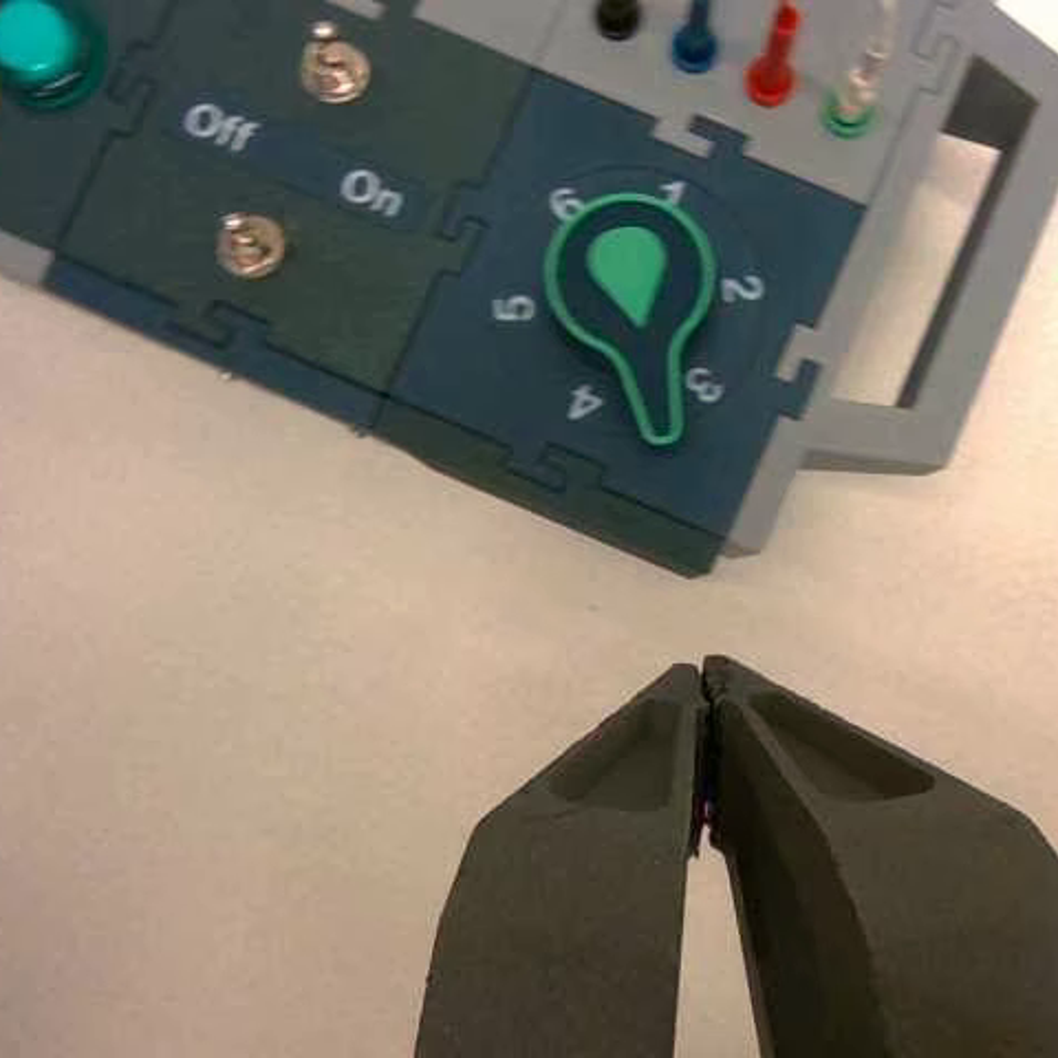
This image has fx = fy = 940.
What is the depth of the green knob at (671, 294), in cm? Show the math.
True size ≈ 3.7 cm
Endpoints: (593, 351), (715, 264)
Size in pixels = √((715 − 593)² + (351 − 264)²) = 150 px
Depth = focal length × true size / size in pixels = 940 × 3.7 / 150 = 23.2 cm
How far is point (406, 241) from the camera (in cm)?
24.9
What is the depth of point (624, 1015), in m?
0.069
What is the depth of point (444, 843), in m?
0.324
